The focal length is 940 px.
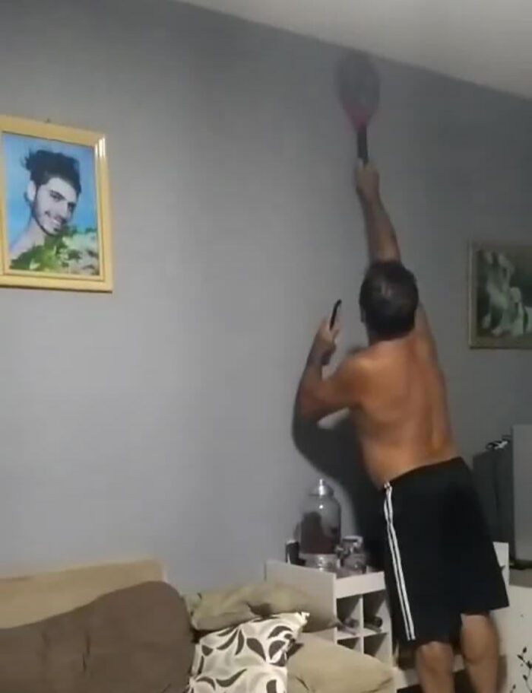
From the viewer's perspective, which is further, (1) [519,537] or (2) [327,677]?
(1) [519,537]

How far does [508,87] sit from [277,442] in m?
1.80

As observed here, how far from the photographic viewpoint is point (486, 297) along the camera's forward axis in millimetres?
3695

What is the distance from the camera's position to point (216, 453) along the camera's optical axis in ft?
9.34

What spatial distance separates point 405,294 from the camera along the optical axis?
2857 mm

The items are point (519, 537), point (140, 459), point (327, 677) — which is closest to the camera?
point (327, 677)

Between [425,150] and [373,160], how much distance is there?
0.28 metres

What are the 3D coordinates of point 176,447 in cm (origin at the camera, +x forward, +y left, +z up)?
(276, 26, -30)

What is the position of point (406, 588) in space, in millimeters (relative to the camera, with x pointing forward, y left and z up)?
(2775, -416, -714)

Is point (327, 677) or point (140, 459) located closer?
point (327, 677)

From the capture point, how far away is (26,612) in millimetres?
2320

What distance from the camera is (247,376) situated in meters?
2.94

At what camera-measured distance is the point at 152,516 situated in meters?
2.70

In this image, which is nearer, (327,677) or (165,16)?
(327,677)

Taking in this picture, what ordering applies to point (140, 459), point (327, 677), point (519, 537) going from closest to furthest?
point (327, 677) → point (140, 459) → point (519, 537)

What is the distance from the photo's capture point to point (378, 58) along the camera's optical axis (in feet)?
11.0

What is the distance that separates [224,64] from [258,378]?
983 millimetres

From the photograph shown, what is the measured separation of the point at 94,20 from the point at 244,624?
169 cm

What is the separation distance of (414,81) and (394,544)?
5.61ft

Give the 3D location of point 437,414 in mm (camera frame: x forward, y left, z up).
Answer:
(2930, -534, -213)

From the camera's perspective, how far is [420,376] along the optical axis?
2891 millimetres

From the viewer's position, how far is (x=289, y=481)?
3031 millimetres

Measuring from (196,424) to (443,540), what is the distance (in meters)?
0.82
